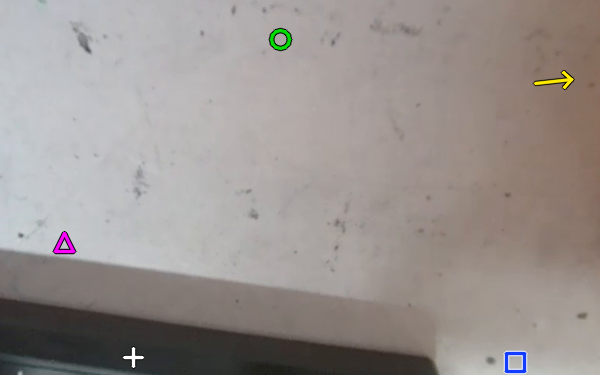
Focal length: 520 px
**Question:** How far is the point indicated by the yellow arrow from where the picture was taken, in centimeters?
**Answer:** 11.6 centimetres

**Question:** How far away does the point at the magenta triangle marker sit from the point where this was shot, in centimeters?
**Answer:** 12.2 centimetres

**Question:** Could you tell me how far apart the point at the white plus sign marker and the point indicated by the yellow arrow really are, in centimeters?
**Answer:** 10.9 centimetres

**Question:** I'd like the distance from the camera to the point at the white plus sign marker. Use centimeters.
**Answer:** 10.8 centimetres

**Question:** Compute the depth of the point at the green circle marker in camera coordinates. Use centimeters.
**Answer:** 11.6 centimetres

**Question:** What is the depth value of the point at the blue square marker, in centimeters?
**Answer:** 12.3 centimetres

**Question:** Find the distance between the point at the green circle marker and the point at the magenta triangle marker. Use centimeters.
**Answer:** 6.7 centimetres

